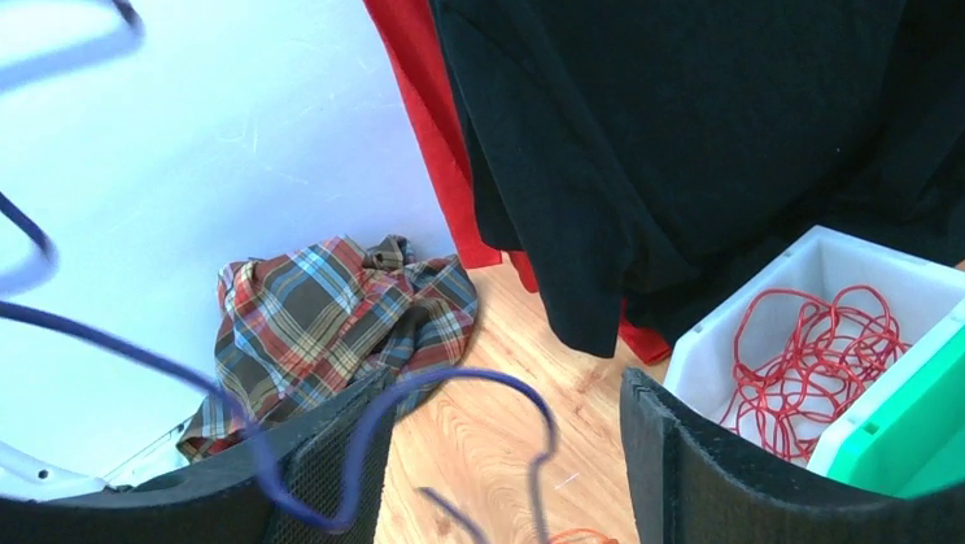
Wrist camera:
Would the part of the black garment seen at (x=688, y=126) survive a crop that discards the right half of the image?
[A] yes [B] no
[B]

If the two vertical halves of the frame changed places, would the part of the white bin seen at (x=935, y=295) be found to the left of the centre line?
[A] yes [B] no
[A]

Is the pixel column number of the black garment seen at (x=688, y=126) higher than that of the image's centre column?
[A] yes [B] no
[A]

